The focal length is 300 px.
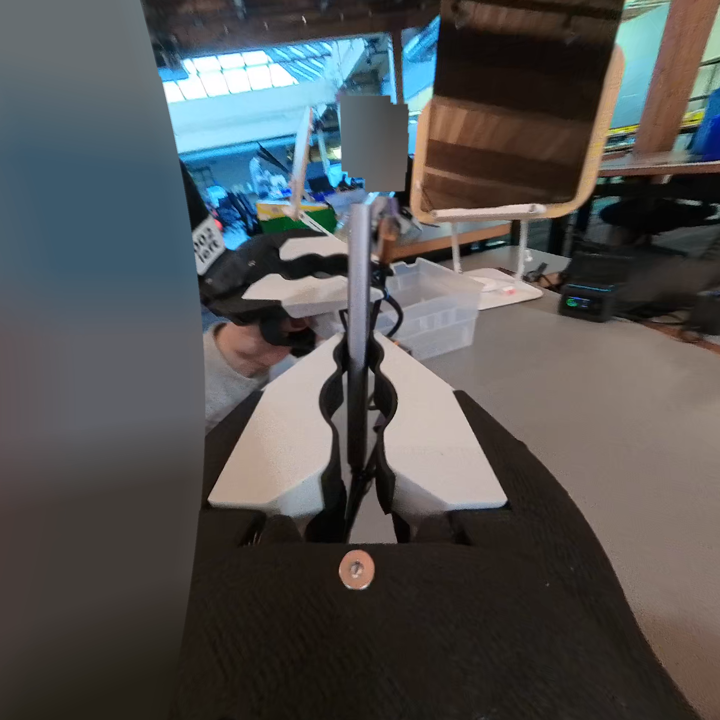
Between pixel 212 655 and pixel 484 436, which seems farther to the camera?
pixel 484 436

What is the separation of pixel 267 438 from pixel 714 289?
24.83 inches

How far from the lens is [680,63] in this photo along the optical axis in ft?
6.220

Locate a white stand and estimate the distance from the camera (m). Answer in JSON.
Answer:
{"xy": [493, 214], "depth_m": 0.564}

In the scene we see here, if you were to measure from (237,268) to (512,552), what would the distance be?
24.3 centimetres

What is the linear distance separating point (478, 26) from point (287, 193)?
3.680 metres

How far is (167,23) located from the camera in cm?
390.9

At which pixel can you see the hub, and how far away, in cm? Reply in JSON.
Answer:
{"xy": [358, 272], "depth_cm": 11.4}

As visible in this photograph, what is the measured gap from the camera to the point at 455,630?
43 mm

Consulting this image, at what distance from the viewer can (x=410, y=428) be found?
8.3 centimetres

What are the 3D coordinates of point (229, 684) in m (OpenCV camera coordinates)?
(-0.017, 0.042, 0.039)

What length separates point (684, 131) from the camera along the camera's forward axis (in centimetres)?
219.9

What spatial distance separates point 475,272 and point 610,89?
14.96 inches

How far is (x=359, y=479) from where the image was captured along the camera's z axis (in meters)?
0.130

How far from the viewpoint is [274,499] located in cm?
6.5

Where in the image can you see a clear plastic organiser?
(432, 311)

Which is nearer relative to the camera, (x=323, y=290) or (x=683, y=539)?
(x=323, y=290)

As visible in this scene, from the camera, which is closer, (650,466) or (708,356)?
(650,466)

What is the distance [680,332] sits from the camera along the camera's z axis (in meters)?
0.433

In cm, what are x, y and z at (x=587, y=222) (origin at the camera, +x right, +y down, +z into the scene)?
(162.8, -98.5, 216.6)
